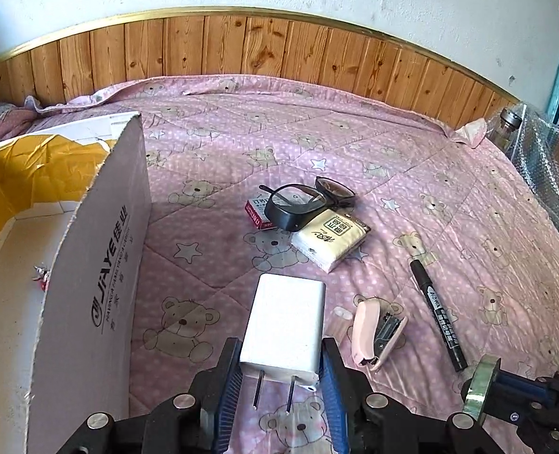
**Question:** For my depth test, please say which of the spot at (505, 140) and the white charger at pixel (285, 324) is the farther object.
**Answer:** the spot at (505, 140)

**Question:** distance the small red-and-white box at pixel (255, 213) and the white charger at pixel (285, 324)
A rough figure will do. Write numbers in words.
**Answer:** nineteen centimetres

**Question:** What's the distance from my viewpoint to the open box at pixel (90, 253)? A rough figure will do. Write numbers in words.
**Answer:** fourteen centimetres

**Question:** How far is the bed at pixel (493, 215) from the open box at pixel (90, 253)? A rough figure will do. Write numbers in words.
**Answer:** fifty-eight centimetres

